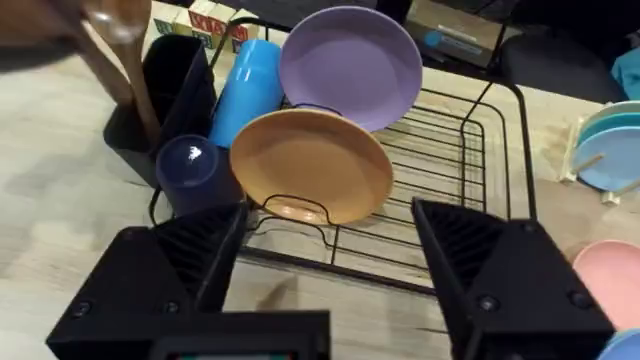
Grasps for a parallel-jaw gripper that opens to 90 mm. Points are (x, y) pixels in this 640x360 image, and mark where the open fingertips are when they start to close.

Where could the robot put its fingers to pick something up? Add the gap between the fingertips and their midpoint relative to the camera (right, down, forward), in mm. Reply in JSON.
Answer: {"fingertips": [[500, 118], [518, 128]], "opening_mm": 28, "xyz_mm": [256, -71, 505]}

